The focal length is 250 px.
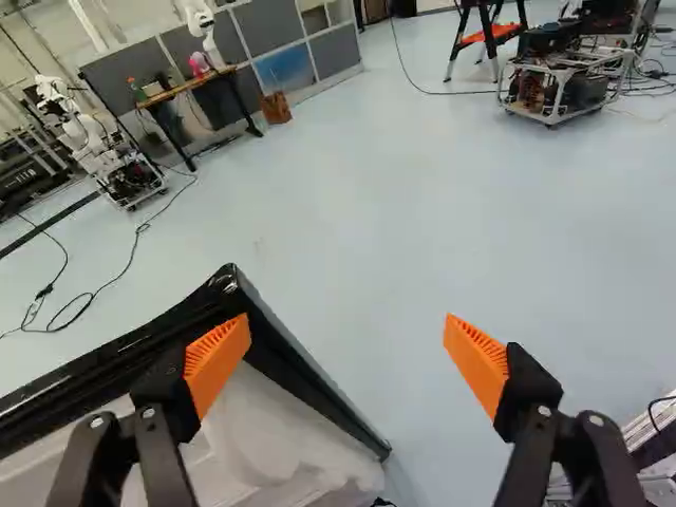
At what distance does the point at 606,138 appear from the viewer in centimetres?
148.0

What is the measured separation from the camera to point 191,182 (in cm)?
266.8

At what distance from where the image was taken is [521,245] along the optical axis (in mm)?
1136

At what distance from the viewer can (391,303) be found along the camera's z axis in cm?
108.7

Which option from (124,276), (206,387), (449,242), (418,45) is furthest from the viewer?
(418,45)

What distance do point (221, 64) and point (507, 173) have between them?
3.187m

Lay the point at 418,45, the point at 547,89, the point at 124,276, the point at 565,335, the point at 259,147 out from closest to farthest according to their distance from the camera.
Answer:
1. the point at 565,335
2. the point at 547,89
3. the point at 124,276
4. the point at 259,147
5. the point at 418,45

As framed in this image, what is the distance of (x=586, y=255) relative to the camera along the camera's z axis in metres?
1.025

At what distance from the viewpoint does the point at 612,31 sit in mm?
1686

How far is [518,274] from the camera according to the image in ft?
3.424

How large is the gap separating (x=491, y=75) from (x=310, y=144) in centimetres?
201.2

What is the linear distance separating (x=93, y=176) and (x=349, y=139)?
2459mm

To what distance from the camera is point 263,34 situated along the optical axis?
3039 millimetres

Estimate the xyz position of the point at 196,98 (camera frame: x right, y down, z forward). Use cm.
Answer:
(-179.7, -195.9, 297.0)

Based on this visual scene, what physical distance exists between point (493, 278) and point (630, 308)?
433 millimetres

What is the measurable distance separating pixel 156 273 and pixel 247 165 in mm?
1428

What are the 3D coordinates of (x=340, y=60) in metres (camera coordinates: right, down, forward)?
(-0.108, -2.936, 3.627)

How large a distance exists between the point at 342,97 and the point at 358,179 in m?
2.126

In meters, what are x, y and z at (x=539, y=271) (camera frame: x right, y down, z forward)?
(0.782, 0.035, 1.028)

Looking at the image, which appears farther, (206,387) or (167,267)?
(167,267)

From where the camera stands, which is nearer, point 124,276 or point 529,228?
point 529,228

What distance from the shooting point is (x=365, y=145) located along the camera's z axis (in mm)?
2203

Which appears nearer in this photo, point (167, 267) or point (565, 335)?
point (565, 335)
